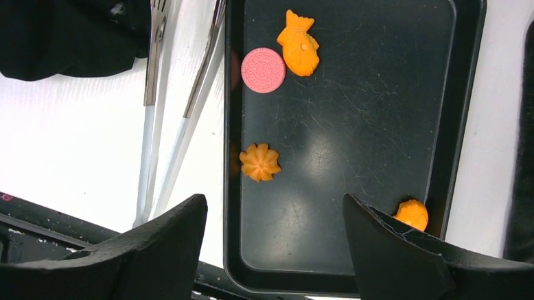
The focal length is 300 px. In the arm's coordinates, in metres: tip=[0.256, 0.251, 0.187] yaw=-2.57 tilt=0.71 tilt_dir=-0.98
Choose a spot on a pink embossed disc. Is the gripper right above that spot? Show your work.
Pink embossed disc: pixel (263, 71)
Where the gripper would land: (278, 152)
Error right in the image ≈ -0.015 m
Error up in the image ≈ 0.084 m
Image right, in the arm's axes = (cos(yaw), sin(yaw)) = (cos(-2.57), sin(-2.57)) = (-0.841, -0.541)
Image up, in the arm's axes = (-sin(yaw), cos(yaw)) = (0.541, -0.841)
Move = error right · image right + error up · image up = -0.015 · (-0.841, -0.541) + 0.084 · (0.541, -0.841) = (0.058, -0.063) m
Goal = tip + move = (0.256, 0.251) + (0.058, -0.063) = (0.314, 0.188) m
Length of the move = √(0.058² + (-0.063)²) = 0.086 m
Lined up (within 0.02 m)? 0.086 ≥ 0.02, so no
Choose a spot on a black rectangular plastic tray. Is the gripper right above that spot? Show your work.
Black rectangular plastic tray: pixel (359, 123)
Where the gripper would land: (278, 152)
Error right in the image ≈ 0.086 m
Error up in the image ≈ 0.030 m
Image right, in the arm's axes = (cos(yaw), sin(yaw)) = (cos(-2.57), sin(-2.57)) = (-0.841, -0.541)
Image up, in the arm's axes = (-sin(yaw), cos(yaw)) = (0.541, -0.841)
Move = error right · image right + error up · image up = 0.086 · (-0.841, -0.541) + 0.030 · (0.541, -0.841) = (-0.056, -0.072) m
Goal = tip + move = (0.256, 0.251) + (-0.056, -0.072) = (0.200, 0.179) m
Length of the move = √((-0.056)² + (-0.072)²) = 0.091 m
Lined up (within 0.02 m)? 0.091 ≥ 0.02, so no
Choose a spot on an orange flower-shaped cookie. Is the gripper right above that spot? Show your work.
Orange flower-shaped cookie: pixel (259, 163)
Where the gripper would land: (278, 152)
Error right in the image ≈ -0.020 m
Error up in the image ≈ -0.011 m
Image right, in the arm's axes = (cos(yaw), sin(yaw)) = (cos(-2.57), sin(-2.57)) = (-0.841, -0.541)
Image up, in the arm's axes = (-sin(yaw), cos(yaw)) = (0.541, -0.841)
Move = error right · image right + error up · image up = -0.020 · (-0.841, -0.541) + (-0.011) · (0.541, -0.841) = (0.011, 0.020) m
Goal = tip + move = (0.256, 0.251) + (0.011, 0.020) = (0.267, 0.271) m
Length of the move = √(0.011² + 0.020²) = 0.023 m
Lined up (within 0.02 m)? 0.023 ≥ 0.02, so no
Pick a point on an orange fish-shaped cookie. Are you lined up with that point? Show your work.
Orange fish-shaped cookie: pixel (300, 51)
Where the gripper would land: (278, 152)
Error right in the image ≈ 0.022 m
Error up in the image ≈ 0.100 m
Image right, in the arm's axes = (cos(yaw), sin(yaw)) = (cos(-2.57), sin(-2.57)) = (-0.841, -0.541)
Image up, in the arm's axes = (-sin(yaw), cos(yaw)) = (0.541, -0.841)
Move = error right · image right + error up · image up = 0.022 · (-0.841, -0.541) + 0.100 · (0.541, -0.841) = (0.036, -0.096) m
Goal = tip + move = (0.256, 0.251) + (0.036, -0.096) = (0.292, 0.155) m
Length of the move = √(0.036² + (-0.096)²) = 0.103 m
Lined up (within 0.02 m)? 0.103 ≥ 0.02, so no
